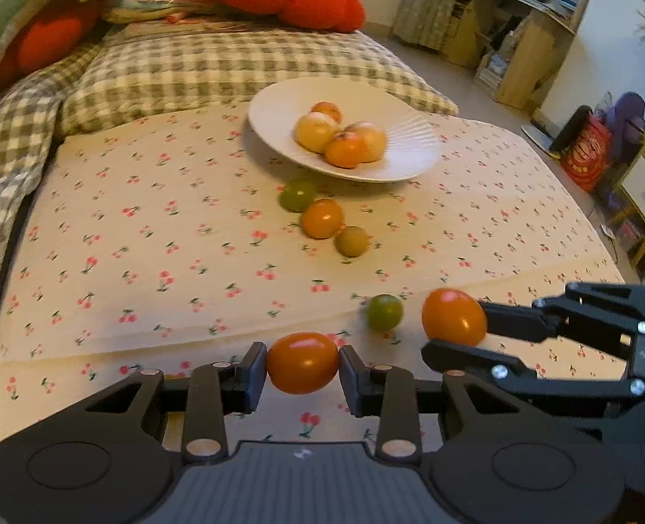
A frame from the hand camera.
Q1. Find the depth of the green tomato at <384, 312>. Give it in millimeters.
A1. 235 mm

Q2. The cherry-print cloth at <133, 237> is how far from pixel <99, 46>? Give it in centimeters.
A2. 51.6 cm

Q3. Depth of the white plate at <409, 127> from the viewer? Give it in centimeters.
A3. 37.1 cm

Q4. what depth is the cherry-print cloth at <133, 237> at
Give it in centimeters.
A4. 25.5 cm

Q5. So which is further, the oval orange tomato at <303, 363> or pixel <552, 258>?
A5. pixel <552, 258>

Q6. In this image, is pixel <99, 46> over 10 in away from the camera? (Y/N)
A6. Y

